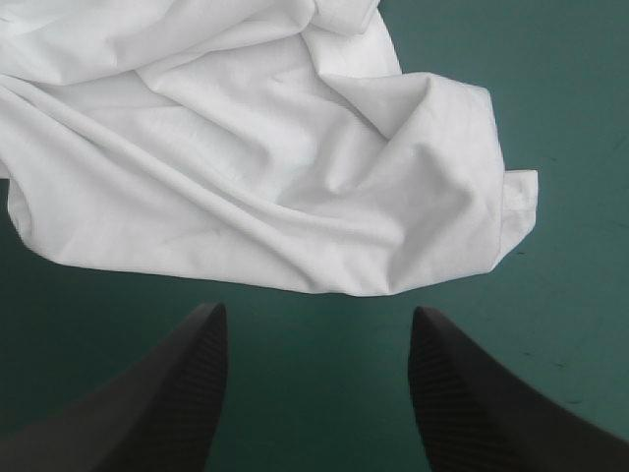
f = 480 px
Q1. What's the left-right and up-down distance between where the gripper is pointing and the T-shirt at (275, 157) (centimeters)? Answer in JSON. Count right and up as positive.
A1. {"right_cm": -2.3, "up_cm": 0.6}

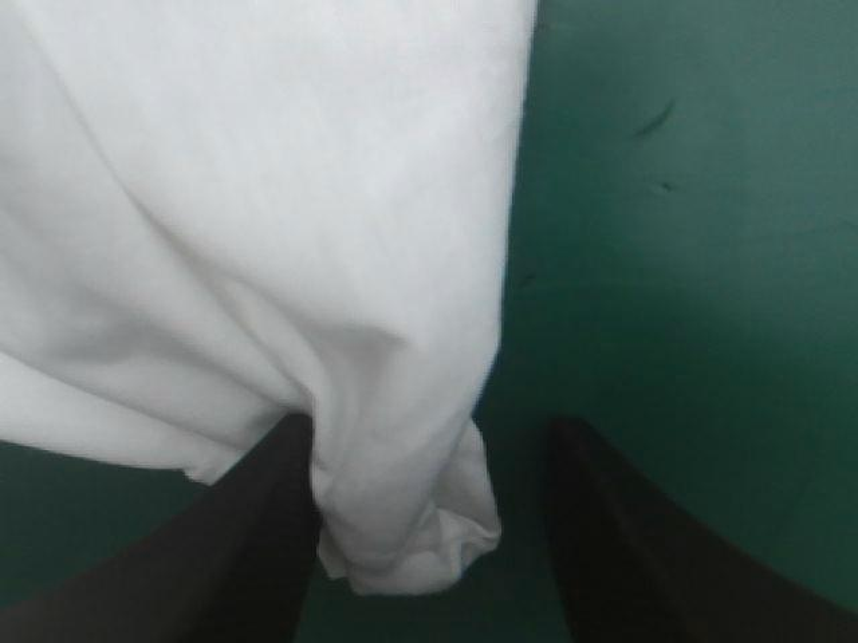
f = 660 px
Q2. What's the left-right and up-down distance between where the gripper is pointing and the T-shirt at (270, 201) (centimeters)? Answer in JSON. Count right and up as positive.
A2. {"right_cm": -2.4, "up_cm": 5.1}

